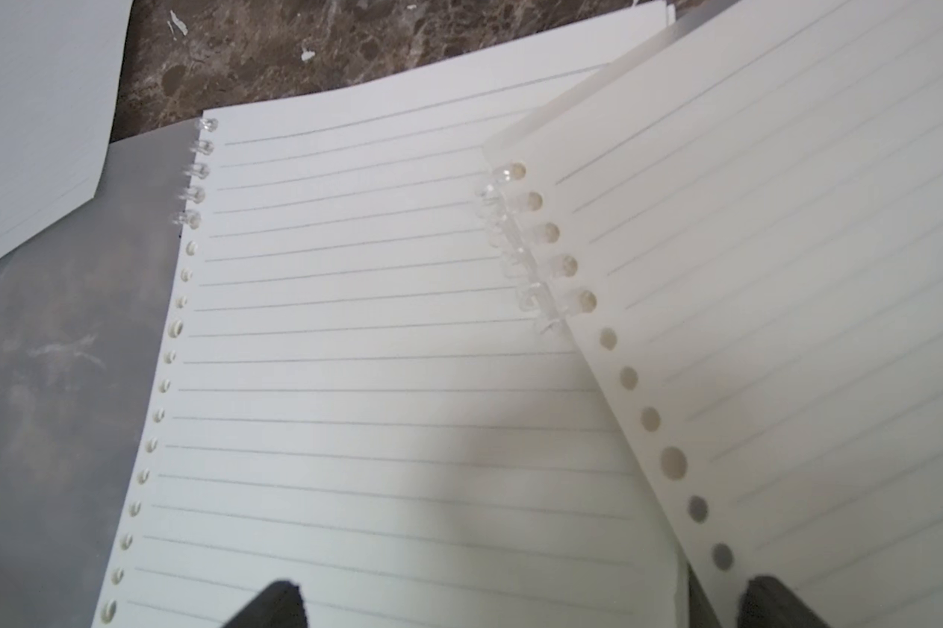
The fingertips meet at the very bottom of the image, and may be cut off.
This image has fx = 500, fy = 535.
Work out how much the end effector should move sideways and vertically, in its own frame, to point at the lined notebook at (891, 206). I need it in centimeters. Move the gripper 8.2 centimeters right and 5.9 centimeters up.
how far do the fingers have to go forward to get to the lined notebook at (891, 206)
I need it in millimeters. The lined notebook at (891, 206): 49 millimeters.
